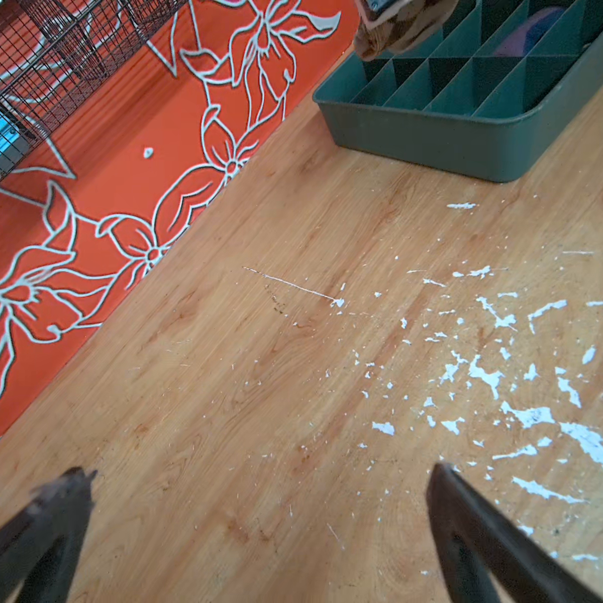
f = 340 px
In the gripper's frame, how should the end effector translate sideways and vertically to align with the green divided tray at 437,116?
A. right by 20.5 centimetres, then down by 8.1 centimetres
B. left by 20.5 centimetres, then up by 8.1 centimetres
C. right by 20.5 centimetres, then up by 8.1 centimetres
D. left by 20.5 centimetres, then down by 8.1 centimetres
C
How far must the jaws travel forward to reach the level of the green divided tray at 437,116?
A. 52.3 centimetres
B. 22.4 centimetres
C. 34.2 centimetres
C
